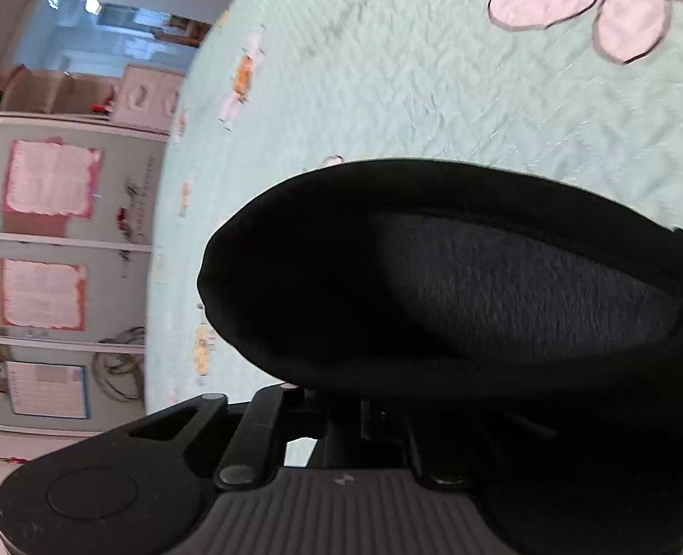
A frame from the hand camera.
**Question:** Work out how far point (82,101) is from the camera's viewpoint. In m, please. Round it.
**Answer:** about 1.5 m

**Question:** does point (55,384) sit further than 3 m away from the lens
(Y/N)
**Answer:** N

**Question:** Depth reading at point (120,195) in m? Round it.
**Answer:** about 1.7 m

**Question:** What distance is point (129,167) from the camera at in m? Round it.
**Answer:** about 1.7 m

